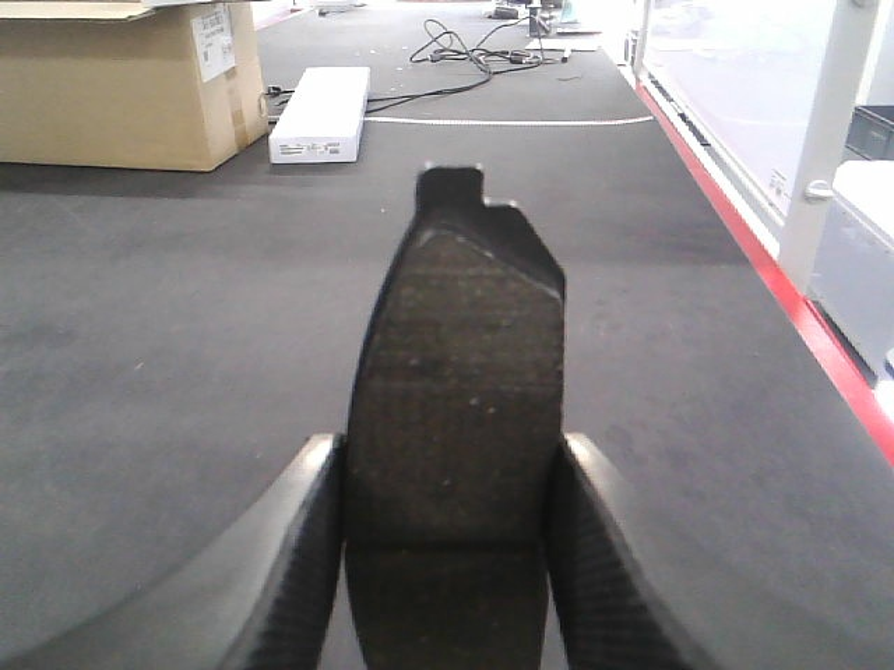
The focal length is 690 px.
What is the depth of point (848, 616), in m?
0.393
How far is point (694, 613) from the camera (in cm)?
6.8
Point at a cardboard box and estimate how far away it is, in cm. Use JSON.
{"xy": [113, 84], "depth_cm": 103.5}
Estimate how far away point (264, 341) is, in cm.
65.4
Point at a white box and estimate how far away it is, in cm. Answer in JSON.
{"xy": [317, 129], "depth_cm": 113.9}
